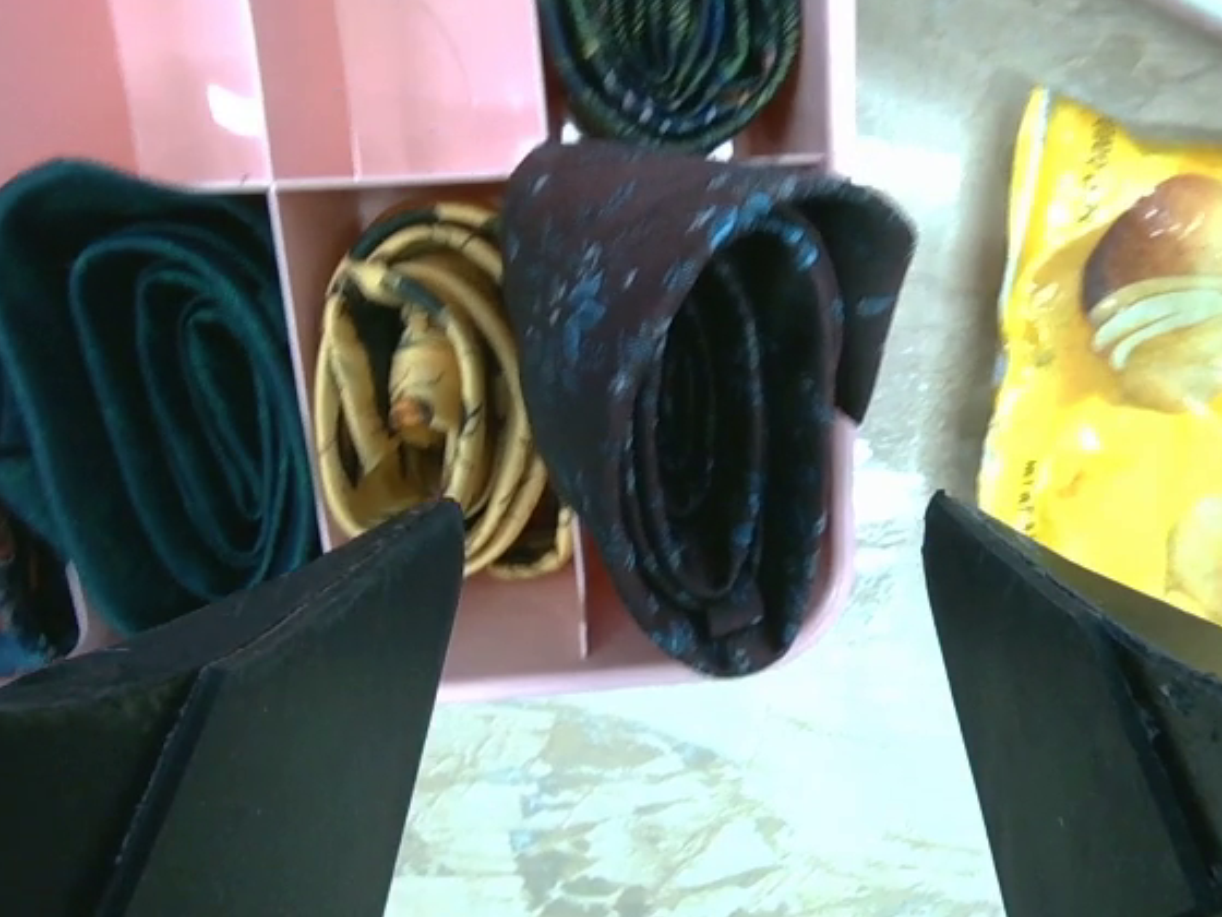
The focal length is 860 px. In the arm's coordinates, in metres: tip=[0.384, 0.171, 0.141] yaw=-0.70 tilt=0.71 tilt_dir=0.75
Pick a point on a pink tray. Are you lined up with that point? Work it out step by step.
Pink tray: pixel (315, 42)
Spot straight below the gripper: (672, 456)
Gap right in the image ≈ -0.087 m
Gap up in the image ≈ 0.098 m
Image right, in the arm's axes = (cos(yaw), sin(yaw)) = (cos(-0.70), sin(-0.70)) = (0.765, -0.644)
Image up, in the arm's axes = (-sin(yaw), cos(yaw)) = (0.644, 0.765)
Move = gap right × image right + gap up × image up = -0.087 × (0.765, -0.644) + 0.098 × (0.644, 0.765) = (-0.003, 0.131) m
New position = tip + move = (0.384, 0.171) + (-0.003, 0.131) = (0.381, 0.302) m
Distance to move = √((-0.003)² + 0.131²) = 0.131 m
Lined up (within 0.02 m)? 0.131 ≥ 0.02, so no
